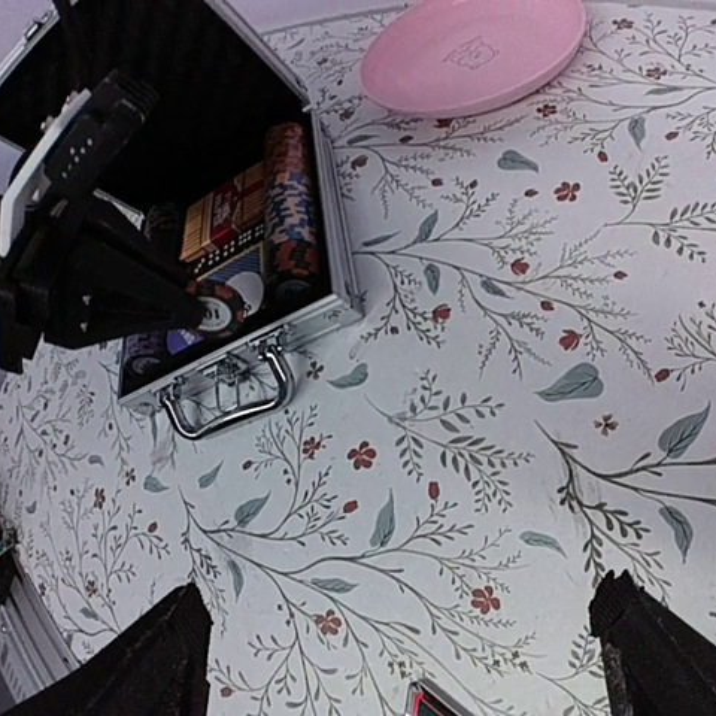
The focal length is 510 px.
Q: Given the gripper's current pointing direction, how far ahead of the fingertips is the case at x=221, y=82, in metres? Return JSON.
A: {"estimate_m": 0.332}
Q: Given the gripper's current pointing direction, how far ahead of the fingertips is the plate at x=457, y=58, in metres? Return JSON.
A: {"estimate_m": 0.390}
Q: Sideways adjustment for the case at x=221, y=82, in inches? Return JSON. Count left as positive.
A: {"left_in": 5.2}
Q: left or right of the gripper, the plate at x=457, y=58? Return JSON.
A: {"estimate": "right"}
